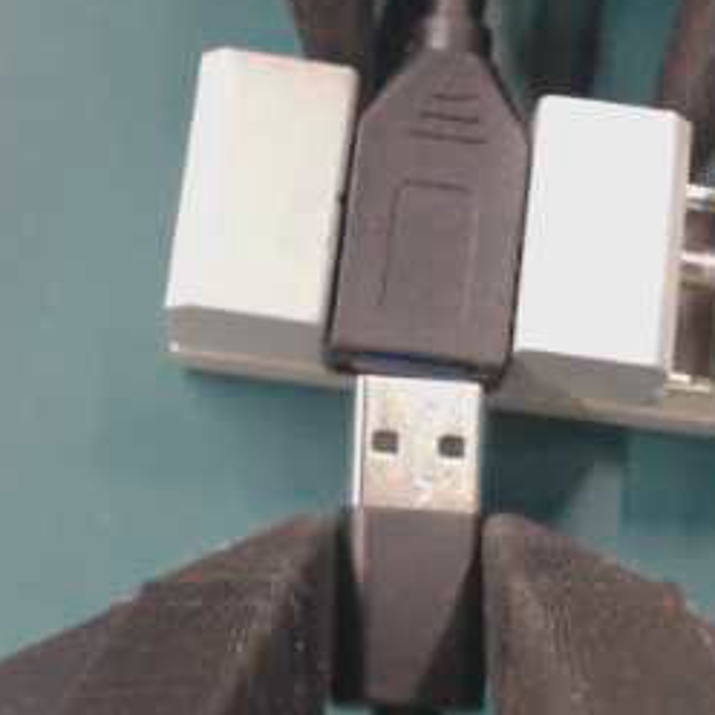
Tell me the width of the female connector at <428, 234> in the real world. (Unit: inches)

Around 0.6 inches.

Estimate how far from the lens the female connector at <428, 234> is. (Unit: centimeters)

Around 16.4 centimeters.

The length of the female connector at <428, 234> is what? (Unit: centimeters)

Around 2.9 centimeters.

